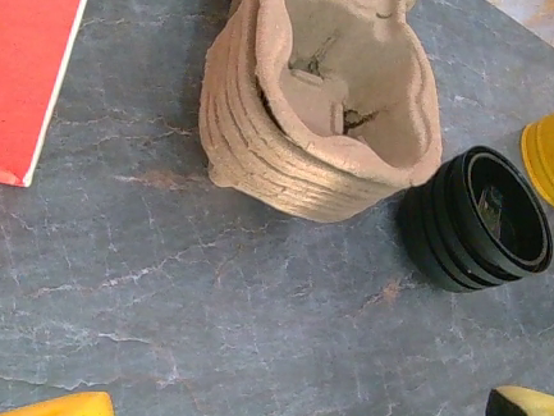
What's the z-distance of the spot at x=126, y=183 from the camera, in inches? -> ~10 in
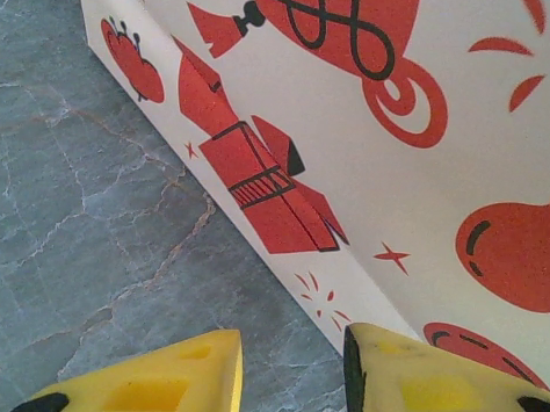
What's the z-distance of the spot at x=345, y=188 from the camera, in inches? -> ~4 in
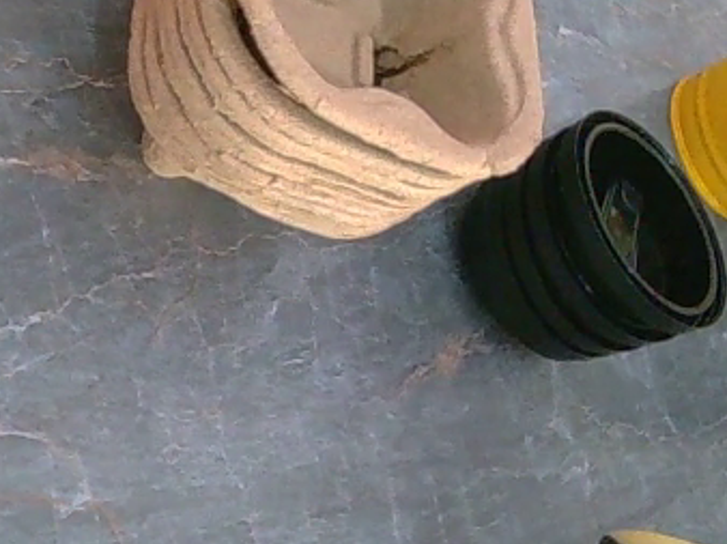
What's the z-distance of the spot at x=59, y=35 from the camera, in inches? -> ~10 in
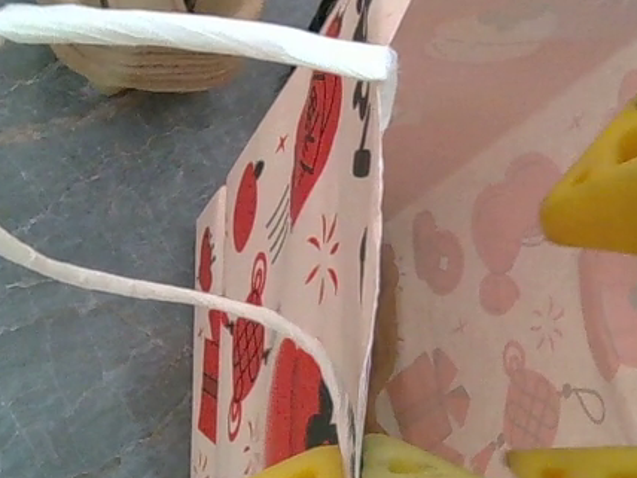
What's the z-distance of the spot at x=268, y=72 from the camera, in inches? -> ~16 in
